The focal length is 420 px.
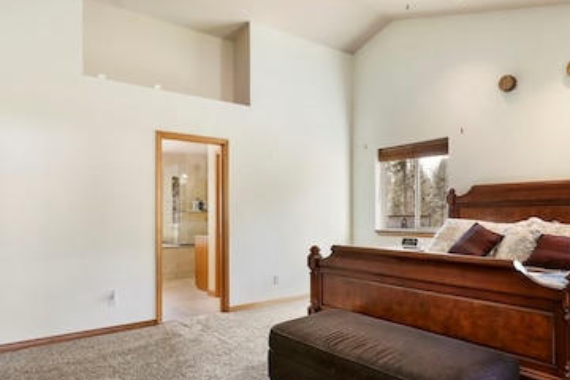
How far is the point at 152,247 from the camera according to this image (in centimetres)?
449

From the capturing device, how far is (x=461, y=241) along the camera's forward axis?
3.75 meters

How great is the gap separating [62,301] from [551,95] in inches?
203

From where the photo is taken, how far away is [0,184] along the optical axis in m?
3.73

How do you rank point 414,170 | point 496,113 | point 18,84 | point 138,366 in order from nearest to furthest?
point 138,366
point 18,84
point 496,113
point 414,170

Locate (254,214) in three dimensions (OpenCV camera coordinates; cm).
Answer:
(-37, 33, 528)

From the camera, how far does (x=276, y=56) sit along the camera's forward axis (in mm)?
5579

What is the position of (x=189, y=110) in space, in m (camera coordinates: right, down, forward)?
(-1.06, -0.88, 4.84)

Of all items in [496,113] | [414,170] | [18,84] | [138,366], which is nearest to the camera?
[138,366]

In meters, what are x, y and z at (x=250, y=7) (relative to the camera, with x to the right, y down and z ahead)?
(-0.38, -2.12, 5.08)

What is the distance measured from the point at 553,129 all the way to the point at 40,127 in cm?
489

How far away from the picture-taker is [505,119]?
14.6ft

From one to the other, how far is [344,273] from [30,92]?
320cm

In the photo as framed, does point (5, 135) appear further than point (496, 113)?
No

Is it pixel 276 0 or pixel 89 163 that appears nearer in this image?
pixel 89 163

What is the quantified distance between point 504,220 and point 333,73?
126 inches

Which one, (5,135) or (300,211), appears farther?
(300,211)

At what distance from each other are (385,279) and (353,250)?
1.14 feet

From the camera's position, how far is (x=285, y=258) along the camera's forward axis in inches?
219

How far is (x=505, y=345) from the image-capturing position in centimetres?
210

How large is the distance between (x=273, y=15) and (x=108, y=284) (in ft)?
12.0

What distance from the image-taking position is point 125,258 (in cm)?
433

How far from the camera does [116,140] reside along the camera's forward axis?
4342 millimetres
